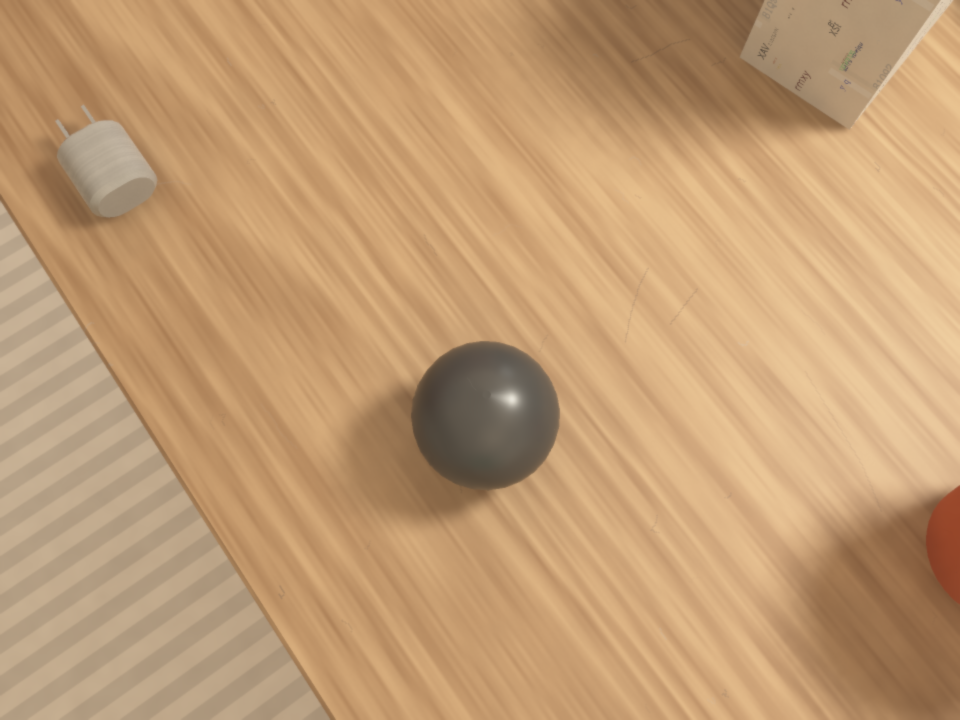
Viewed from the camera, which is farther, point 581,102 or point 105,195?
point 581,102

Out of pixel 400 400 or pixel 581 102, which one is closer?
pixel 400 400

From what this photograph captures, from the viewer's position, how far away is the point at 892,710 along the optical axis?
0.35m

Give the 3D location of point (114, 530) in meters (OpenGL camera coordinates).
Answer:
(-0.487, -0.227, -1.241)

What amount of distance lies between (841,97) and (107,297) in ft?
1.10

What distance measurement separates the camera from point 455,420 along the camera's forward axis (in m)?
0.33

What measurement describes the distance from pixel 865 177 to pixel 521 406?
0.21m

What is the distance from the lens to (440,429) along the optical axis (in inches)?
13.12

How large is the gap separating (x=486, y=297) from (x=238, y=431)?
118 millimetres

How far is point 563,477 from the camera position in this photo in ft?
1.24

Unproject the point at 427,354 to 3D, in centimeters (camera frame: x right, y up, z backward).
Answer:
(-2.2, 0.2, -39.4)

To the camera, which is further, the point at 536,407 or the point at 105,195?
the point at 105,195

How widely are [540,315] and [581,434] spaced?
55 mm

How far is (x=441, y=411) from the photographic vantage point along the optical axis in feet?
1.09

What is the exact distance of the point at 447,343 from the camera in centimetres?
39.5

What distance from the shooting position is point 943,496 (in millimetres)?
377

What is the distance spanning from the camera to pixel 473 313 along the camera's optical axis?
0.40m
